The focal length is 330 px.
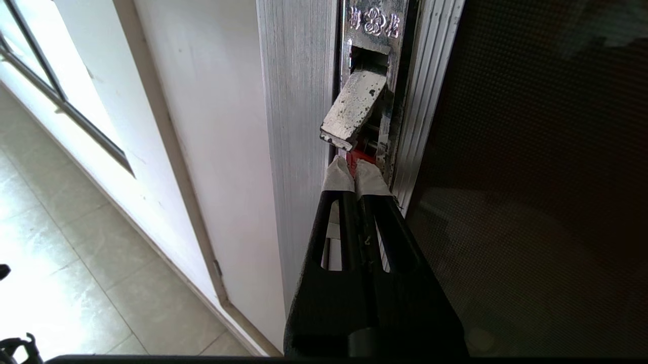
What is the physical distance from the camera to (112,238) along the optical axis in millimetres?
1792

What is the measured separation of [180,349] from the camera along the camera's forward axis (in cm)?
135.8

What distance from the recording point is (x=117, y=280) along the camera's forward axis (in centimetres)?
160.6

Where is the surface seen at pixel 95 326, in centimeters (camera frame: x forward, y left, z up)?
(144.2, 103.2, -64.1)

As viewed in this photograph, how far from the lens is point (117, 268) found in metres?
1.654

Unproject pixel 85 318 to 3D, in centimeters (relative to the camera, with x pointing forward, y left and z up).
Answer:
(146.9, 109.8, -61.8)

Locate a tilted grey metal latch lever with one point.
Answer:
(351,108)

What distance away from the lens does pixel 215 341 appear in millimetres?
1397

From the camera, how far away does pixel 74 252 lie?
1.733 metres

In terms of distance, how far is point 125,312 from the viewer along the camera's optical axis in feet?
4.891

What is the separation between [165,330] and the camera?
4.687 feet

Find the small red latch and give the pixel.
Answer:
(360, 155)
